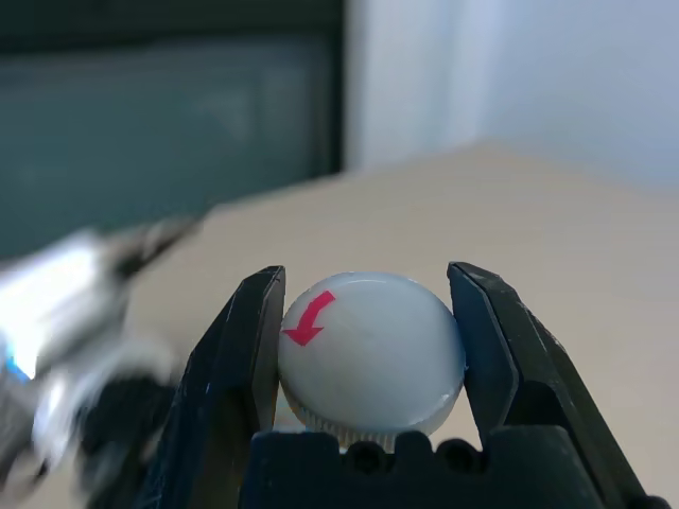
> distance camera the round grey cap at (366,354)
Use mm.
Approx. 102mm.
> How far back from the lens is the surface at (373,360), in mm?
Approx. 101mm.
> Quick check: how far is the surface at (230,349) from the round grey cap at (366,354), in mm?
Approx. 34mm.
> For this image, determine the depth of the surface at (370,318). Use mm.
Approx. 109mm.
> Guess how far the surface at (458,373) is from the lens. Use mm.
Approx. 104mm.
